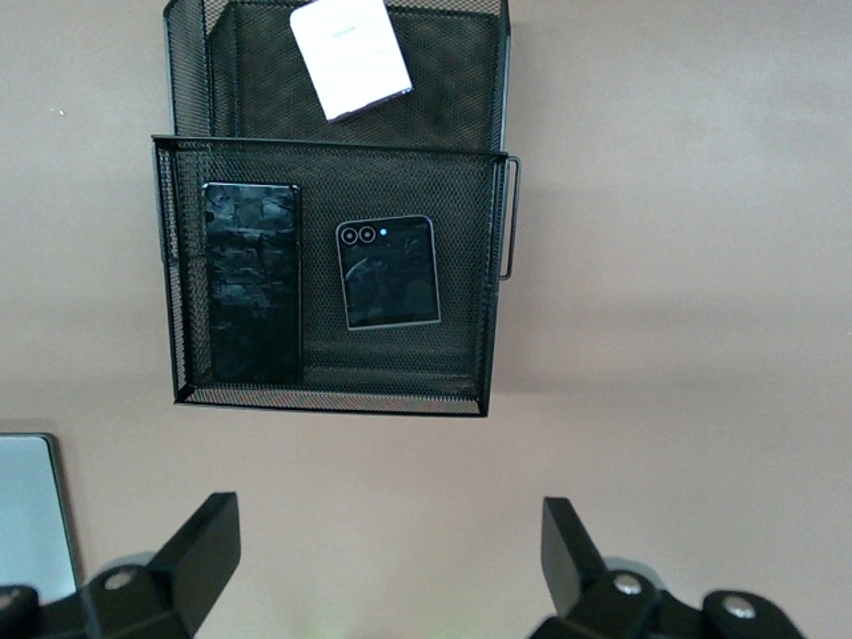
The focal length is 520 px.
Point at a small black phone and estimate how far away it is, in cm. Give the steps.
Position in the image: (389, 276)
Edge pixels: (383, 218), (393, 326)
Apparent size = √((393 - 383)² + (326 - 218)²) = 108 px
Physical size ≈ 8.0 cm
Depth = focal length × physical size / apparent size = 520 × 8.0 / 108 = 38.5 cm
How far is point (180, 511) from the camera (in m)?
0.591
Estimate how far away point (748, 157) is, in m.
0.499
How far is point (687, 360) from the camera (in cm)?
54.8
